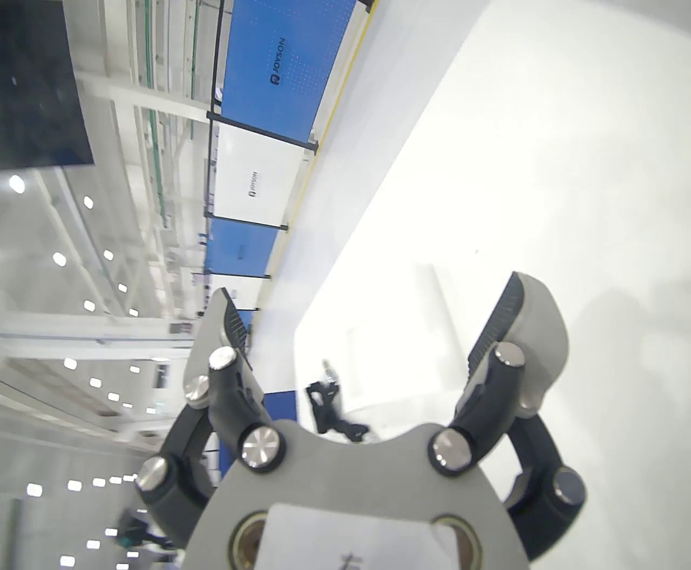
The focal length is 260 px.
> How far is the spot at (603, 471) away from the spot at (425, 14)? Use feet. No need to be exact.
7
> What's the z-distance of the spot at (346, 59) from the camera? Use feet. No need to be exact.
8
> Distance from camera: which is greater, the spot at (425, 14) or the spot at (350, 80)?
spot at (350, 80)
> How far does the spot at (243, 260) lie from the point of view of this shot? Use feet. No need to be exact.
14
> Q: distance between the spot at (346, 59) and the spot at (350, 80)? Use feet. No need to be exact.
1
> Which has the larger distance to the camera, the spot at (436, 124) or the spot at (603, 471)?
spot at (436, 124)
